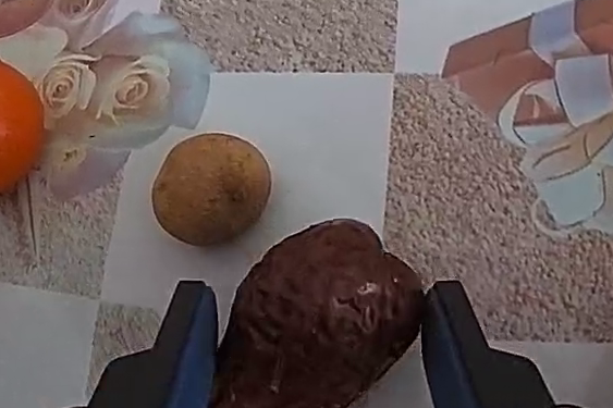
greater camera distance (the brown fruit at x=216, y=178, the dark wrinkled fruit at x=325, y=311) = The brown fruit.
